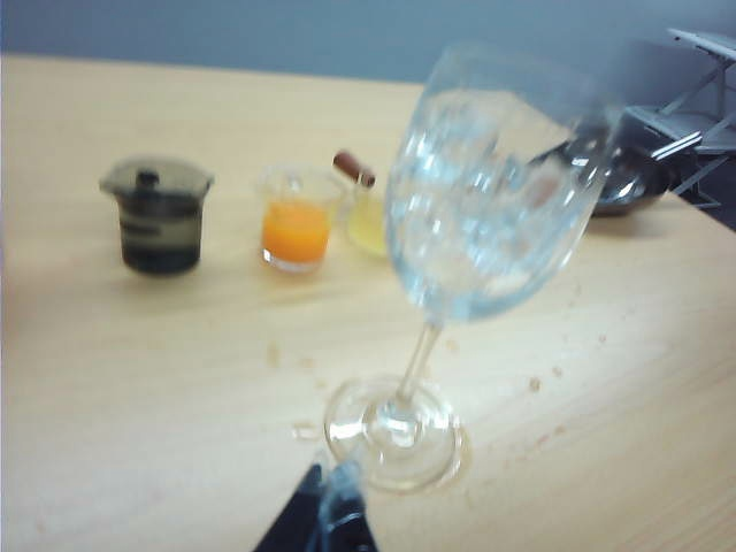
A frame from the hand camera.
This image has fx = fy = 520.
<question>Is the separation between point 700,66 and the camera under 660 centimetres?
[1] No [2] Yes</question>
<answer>[2]</answer>
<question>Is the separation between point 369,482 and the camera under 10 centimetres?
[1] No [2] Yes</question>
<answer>[1]</answer>
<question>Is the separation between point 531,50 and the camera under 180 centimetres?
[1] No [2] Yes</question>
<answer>[1]</answer>
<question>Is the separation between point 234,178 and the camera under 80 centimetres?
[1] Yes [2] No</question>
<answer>[1]</answer>
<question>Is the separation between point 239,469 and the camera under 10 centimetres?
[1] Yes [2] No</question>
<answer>[2]</answer>
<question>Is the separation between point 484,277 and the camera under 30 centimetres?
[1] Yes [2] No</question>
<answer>[1]</answer>
